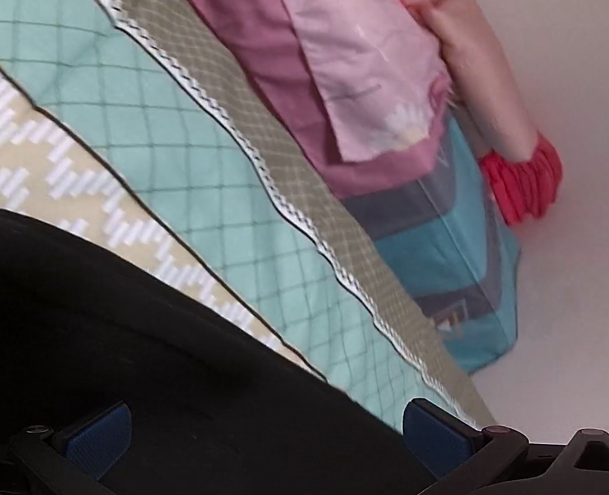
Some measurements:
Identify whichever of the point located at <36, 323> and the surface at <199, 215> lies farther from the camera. The farther one is the surface at <199, 215>.
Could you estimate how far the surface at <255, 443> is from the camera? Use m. It's roughly 0.276 m from the lens.
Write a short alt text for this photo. A tilted close-up shows patterned fabrics, a large black area and a person's arm with a red cuff, with gripper fingers along the bottom edge.
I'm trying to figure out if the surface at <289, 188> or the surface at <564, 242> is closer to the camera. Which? The surface at <289, 188> is in front.
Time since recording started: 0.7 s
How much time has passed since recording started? 0.7 seconds have passed since recording started.
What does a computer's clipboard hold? Data that was copied or cut
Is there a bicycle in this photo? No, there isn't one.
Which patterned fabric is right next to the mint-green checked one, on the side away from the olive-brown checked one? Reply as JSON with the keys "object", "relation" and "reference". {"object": "cream fabric with white dashes", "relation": "next to", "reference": "mint-green checked fabric"}
